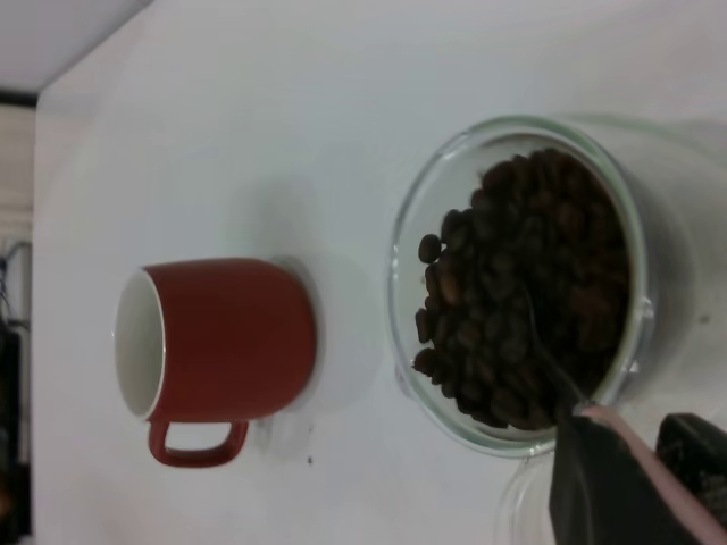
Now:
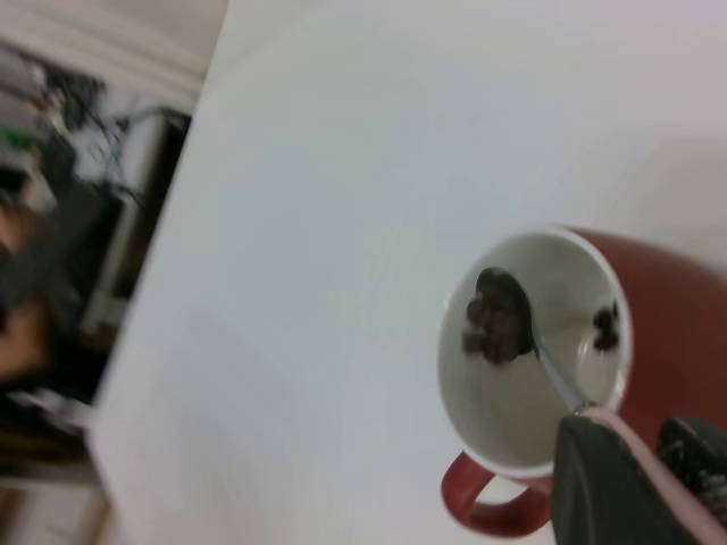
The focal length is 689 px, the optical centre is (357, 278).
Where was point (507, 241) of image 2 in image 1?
[127, 278]
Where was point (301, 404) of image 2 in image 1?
[139, 439]
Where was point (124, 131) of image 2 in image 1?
[4, 270]
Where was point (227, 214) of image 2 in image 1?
[69, 315]
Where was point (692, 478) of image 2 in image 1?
on the gripper
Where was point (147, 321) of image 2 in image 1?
[41, 426]
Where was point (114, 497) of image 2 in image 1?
out of view
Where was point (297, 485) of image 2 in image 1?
[149, 500]
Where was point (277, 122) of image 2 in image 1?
[81, 231]
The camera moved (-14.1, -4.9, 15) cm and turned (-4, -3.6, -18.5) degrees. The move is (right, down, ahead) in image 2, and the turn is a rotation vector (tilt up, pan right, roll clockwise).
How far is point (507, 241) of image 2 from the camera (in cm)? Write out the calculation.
In image 1: (127, 278)
Lens distortion: small
Corrected for the turn = (127, 278) rotated by (4, 3.6, 18.5) degrees = (192, 166)
Disparity in x = 192 - 507 = -315 px
Pixels from centre = 192 - 357 = -165 px
Depth = (focal length * move right - pixels from centre * move ahead) / disparity = (689 * (-14.1) - (-165) * 15) / (-315) = (-9714.9 - (-2475)) / (-315) = -7239.9 / (-315) = 23.0 cm
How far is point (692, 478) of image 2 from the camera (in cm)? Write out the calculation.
In image 1: it moves with the camera, so can't triangulate
Depth ≈ 11.4 cm
